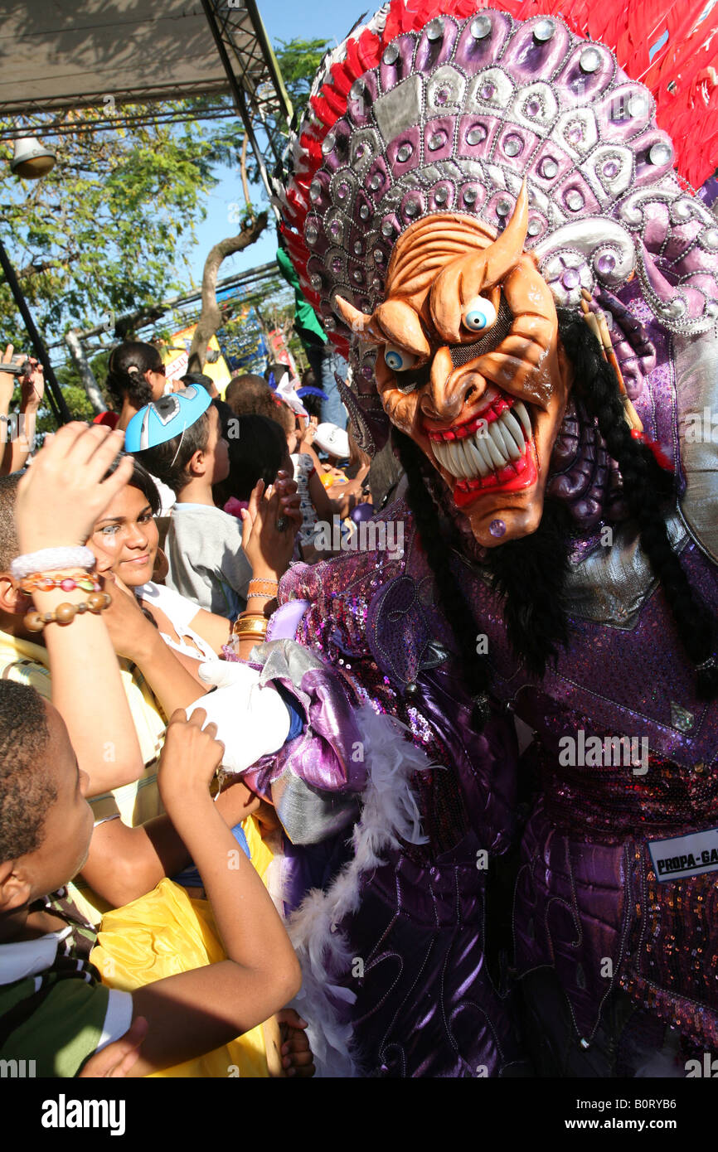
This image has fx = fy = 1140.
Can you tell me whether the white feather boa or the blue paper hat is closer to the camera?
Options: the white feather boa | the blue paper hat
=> the white feather boa
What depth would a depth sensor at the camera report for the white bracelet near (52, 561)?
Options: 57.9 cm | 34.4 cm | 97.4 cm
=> 97.4 cm
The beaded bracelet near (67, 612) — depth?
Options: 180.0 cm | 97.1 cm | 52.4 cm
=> 97.1 cm
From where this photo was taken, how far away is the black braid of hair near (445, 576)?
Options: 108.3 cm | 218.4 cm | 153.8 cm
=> 108.3 cm
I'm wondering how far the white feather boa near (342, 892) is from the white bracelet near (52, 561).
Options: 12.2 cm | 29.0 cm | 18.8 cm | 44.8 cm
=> 44.8 cm
